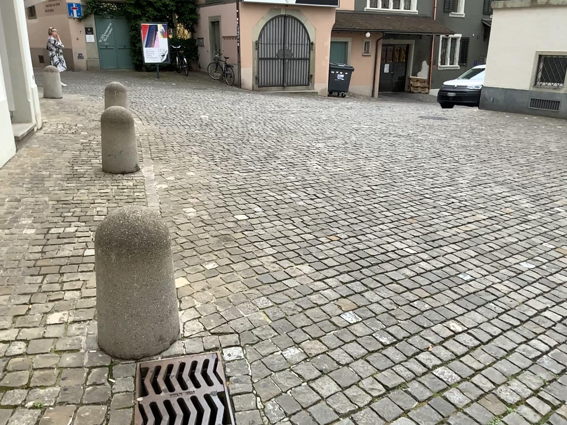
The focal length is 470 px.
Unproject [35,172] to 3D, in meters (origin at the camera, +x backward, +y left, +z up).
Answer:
(-4.96, 2.56, 0.42)

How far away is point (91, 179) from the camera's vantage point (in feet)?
15.7

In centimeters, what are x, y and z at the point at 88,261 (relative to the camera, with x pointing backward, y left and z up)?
(-312, 126, -32)

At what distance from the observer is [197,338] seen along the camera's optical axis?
240cm

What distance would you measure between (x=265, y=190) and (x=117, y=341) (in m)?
2.84

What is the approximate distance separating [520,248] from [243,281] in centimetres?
243

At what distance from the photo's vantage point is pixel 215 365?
224 cm

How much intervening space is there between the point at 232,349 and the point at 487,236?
2744mm

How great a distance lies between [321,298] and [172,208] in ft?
6.06

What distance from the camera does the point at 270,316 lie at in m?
2.62

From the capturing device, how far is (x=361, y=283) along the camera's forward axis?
3068 millimetres

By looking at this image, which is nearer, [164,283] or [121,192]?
[164,283]

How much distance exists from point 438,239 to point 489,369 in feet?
5.60

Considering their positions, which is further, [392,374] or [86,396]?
[392,374]

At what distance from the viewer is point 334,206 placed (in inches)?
180

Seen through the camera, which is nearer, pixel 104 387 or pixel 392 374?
pixel 104 387

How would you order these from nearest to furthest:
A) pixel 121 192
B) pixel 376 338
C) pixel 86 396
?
1. pixel 86 396
2. pixel 376 338
3. pixel 121 192

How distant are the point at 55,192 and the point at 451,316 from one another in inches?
141

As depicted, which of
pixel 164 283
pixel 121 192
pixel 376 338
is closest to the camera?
pixel 164 283

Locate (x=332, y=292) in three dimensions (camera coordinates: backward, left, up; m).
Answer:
(-2.93, -0.33, -0.49)

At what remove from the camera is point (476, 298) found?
3.01 meters

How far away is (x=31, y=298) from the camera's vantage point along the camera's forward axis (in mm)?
2648

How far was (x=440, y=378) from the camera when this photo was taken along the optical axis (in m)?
2.25
